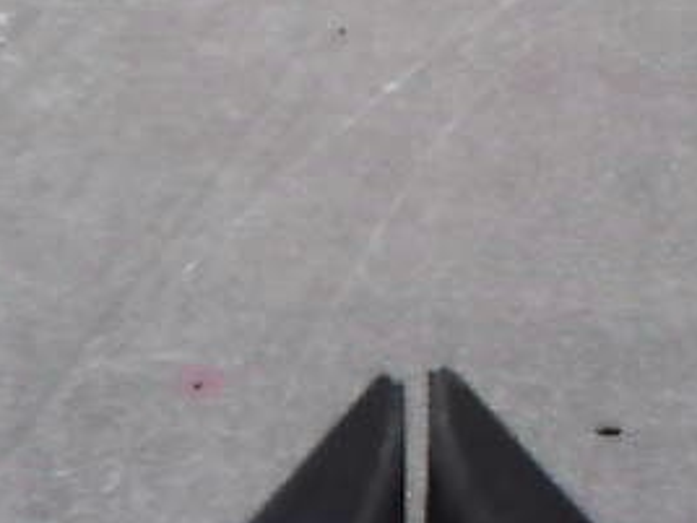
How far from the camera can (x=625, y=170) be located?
313mm

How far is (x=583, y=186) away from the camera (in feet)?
1.01

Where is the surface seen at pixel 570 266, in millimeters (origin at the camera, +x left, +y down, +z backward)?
(-54, 1, -287)

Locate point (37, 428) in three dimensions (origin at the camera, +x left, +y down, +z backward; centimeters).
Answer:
(6.4, 3.4, -25.5)

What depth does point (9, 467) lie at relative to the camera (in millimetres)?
249

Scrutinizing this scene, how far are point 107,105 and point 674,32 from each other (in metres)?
0.17

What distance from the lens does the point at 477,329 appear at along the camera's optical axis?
10.77 inches

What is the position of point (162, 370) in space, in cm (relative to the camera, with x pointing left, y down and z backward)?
(4.1, 2.4, -26.6)

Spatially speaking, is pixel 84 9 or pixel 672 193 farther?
pixel 84 9

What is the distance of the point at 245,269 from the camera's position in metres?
0.29

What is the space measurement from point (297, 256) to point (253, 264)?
0.01 metres

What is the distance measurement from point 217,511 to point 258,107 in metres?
0.13

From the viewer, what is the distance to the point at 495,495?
3.86 inches

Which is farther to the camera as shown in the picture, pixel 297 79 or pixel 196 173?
pixel 297 79

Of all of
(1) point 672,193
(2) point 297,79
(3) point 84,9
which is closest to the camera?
(1) point 672,193

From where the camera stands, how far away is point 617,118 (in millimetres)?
330

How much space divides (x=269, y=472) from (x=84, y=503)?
0.04 m

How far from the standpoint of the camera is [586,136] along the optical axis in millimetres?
324

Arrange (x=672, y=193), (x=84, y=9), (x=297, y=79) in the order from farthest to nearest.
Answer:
1. (x=84, y=9)
2. (x=297, y=79)
3. (x=672, y=193)

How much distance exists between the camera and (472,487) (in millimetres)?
100

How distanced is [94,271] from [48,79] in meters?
0.08

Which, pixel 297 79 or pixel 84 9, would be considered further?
pixel 84 9
